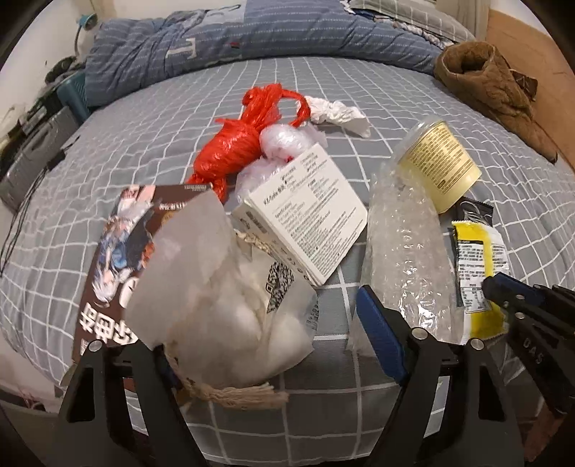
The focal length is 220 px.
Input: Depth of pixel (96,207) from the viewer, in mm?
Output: 216
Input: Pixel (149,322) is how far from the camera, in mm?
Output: 62
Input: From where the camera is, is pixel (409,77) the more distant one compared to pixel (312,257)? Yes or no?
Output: yes
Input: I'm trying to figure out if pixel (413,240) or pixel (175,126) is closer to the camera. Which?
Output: pixel (413,240)
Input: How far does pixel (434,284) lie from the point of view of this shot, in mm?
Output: 107
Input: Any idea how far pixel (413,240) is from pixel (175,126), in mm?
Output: 389
